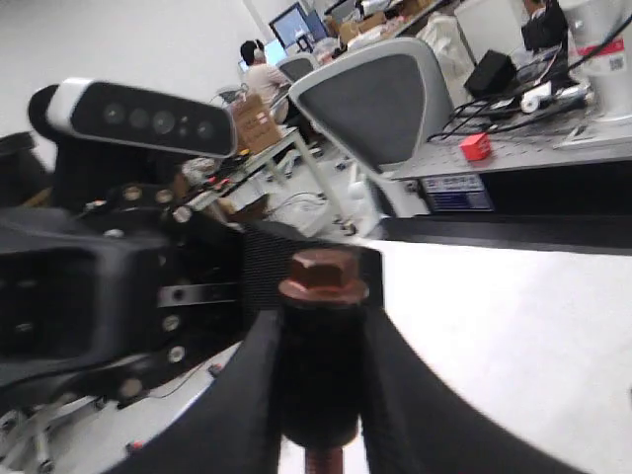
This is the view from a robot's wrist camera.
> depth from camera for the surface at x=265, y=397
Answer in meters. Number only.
0.09
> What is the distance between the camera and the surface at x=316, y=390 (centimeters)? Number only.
11
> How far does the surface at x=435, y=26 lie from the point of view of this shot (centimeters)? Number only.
284
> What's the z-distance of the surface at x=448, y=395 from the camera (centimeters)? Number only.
8
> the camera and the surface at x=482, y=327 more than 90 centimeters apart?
nope
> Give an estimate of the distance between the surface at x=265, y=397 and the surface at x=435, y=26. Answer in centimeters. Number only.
306
